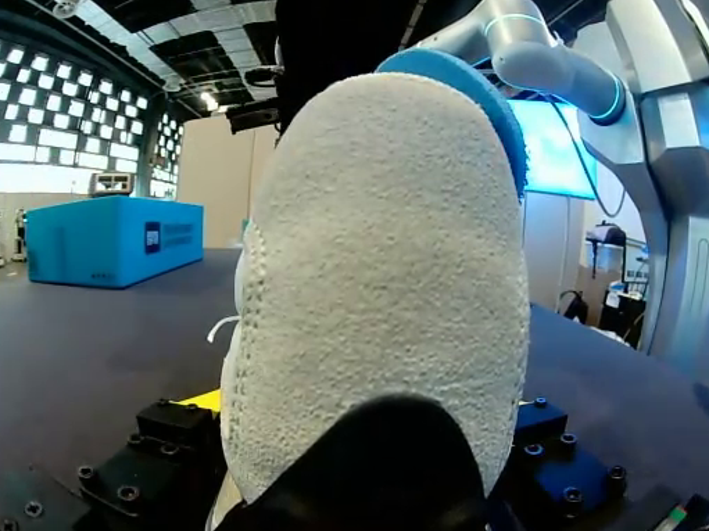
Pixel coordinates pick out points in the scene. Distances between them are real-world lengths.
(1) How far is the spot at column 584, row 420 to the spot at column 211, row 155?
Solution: 2.83 m
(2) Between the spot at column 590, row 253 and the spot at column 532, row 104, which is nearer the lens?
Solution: the spot at column 532, row 104
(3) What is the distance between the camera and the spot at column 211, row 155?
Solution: 2.30 m
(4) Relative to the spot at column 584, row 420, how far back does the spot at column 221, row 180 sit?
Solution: 2.23 m
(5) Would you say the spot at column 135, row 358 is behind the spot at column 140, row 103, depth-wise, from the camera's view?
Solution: no
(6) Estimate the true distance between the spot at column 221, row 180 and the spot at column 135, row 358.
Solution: 2.55 m
